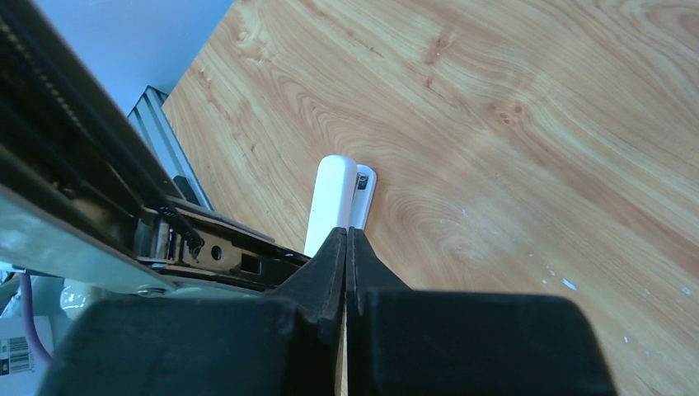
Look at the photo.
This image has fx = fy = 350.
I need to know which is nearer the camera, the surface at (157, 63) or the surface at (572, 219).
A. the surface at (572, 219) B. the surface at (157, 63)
A. the surface at (572, 219)
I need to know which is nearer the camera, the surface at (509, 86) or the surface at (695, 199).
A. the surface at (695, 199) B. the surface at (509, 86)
A. the surface at (695, 199)
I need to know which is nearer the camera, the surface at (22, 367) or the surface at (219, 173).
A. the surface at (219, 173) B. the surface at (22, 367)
A. the surface at (219, 173)
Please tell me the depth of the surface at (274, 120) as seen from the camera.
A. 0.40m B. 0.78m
A. 0.40m
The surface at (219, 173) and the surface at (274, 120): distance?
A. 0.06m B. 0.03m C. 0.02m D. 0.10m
D. 0.10m
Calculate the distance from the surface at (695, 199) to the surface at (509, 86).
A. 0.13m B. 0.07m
A. 0.13m
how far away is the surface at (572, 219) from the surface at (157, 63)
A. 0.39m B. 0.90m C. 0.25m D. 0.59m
D. 0.59m
